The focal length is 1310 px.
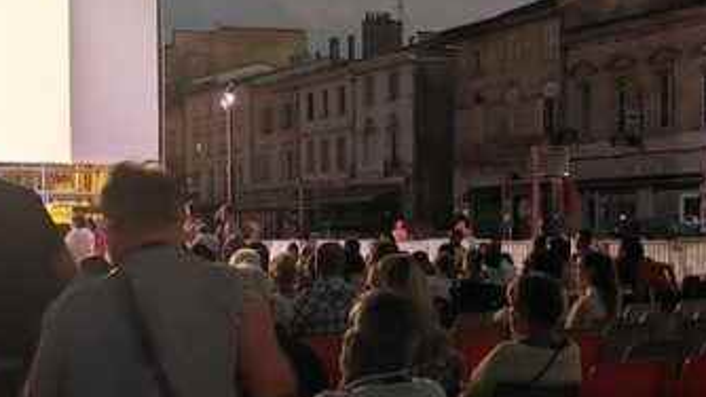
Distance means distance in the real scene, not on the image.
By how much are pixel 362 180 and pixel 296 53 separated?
16411mm

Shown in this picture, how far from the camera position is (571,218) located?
43109 millimetres

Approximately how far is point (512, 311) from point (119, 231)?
254 centimetres

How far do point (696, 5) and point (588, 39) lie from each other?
5256 mm

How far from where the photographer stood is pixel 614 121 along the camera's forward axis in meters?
41.7

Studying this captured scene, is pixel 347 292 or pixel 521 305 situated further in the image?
pixel 347 292

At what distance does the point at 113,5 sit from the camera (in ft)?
43.1

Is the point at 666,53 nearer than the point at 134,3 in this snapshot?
No

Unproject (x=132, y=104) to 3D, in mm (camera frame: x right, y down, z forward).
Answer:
(-2208, -937, 13300)

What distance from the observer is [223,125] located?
209ft

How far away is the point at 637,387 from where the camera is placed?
598cm

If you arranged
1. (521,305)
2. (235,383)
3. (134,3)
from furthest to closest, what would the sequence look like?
(134,3), (521,305), (235,383)

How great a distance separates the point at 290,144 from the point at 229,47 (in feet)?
38.8

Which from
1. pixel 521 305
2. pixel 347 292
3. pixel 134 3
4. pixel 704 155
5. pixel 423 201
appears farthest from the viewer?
pixel 423 201

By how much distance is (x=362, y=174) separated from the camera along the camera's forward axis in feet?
175

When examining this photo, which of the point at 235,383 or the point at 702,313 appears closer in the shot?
the point at 235,383

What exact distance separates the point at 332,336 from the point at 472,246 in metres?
7.40

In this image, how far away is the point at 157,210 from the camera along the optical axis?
284cm

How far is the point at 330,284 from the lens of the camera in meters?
7.83

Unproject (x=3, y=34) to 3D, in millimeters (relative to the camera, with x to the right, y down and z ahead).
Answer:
(-3251, -1518, 12444)

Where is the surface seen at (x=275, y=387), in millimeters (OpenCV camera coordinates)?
(-165, 407, 2810)

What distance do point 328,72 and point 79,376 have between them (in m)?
52.9

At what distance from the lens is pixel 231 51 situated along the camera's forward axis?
68.9m
